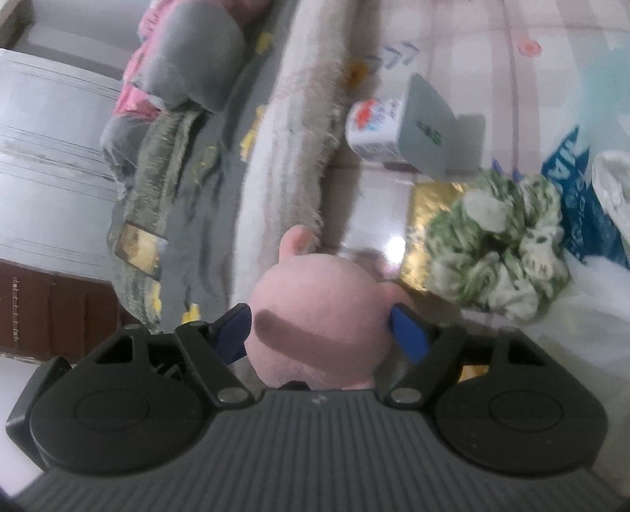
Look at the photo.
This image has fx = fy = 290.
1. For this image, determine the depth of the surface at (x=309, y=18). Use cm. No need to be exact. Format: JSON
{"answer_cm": 28}
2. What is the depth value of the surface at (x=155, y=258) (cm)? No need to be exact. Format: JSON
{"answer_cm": 48}
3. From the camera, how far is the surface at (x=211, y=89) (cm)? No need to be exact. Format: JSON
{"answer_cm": 42}
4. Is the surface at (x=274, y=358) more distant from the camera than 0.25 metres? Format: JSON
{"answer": false}
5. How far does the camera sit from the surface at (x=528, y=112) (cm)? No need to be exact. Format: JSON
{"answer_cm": 16}
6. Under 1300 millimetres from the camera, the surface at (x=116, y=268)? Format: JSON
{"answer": true}
